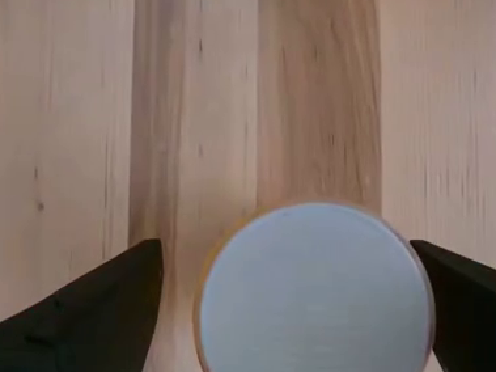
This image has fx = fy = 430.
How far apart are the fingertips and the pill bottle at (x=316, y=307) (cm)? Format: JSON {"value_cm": 2.9}
